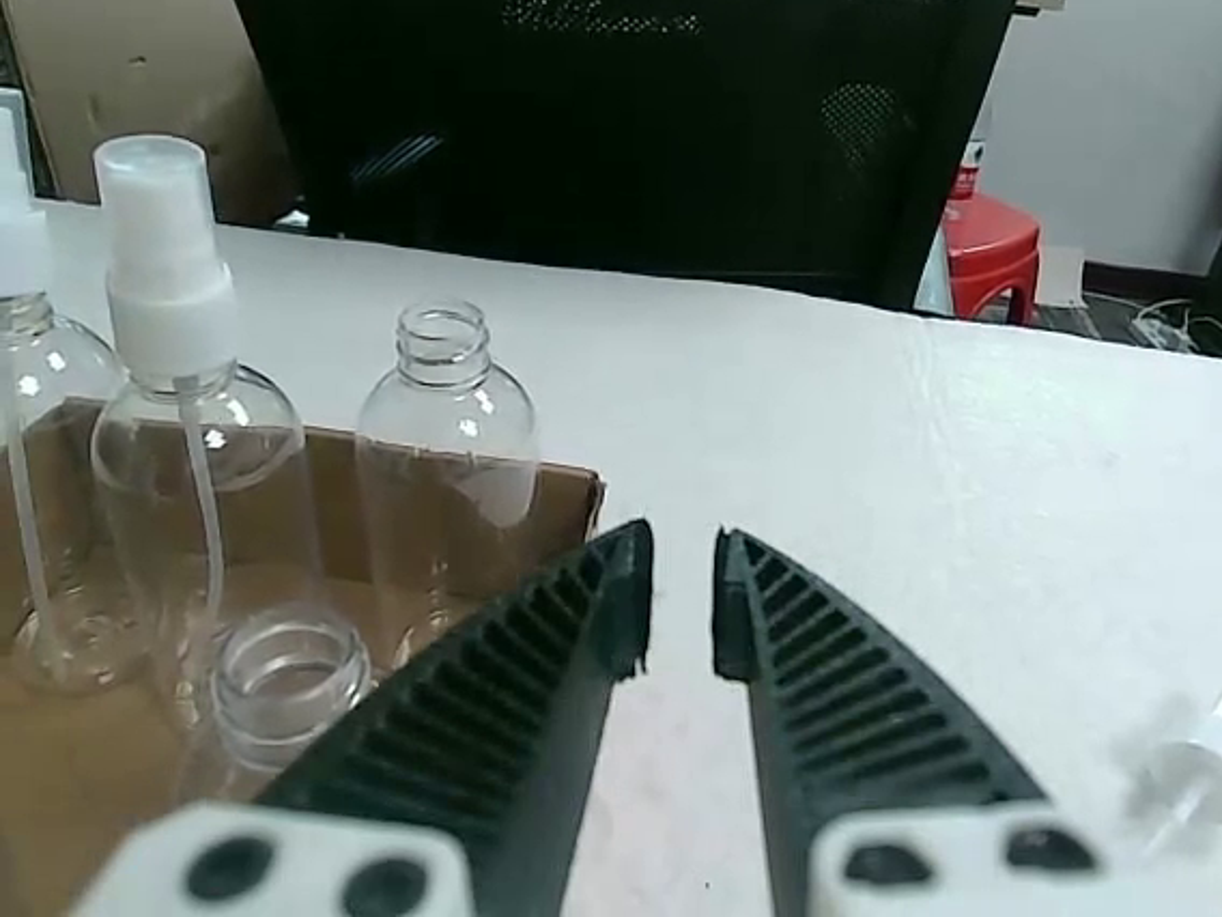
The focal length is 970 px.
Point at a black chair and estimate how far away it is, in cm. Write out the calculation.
Position in the image: (627, 78)
Endpoints: (270, 96), (984, 96)
Span in the image = 984 - 270 = 714 px
True span ≈ 46.5 cm
Distance = focal length × true span / span in the image = 970 × 46.5 / 714 = 63.2 cm
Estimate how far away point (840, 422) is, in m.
0.419
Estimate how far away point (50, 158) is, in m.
1.208
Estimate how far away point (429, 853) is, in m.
0.073
